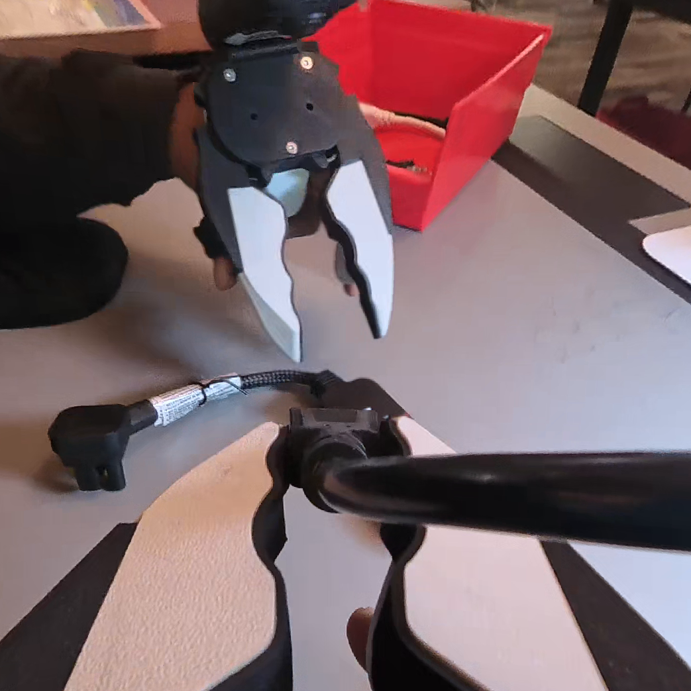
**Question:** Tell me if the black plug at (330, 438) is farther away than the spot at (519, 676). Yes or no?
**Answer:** yes

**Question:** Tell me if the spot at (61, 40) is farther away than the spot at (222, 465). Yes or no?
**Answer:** yes

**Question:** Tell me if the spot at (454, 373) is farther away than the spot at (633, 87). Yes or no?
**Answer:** no

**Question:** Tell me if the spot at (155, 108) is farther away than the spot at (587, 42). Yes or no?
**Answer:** no

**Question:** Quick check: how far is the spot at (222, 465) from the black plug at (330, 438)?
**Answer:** 2.4 centimetres

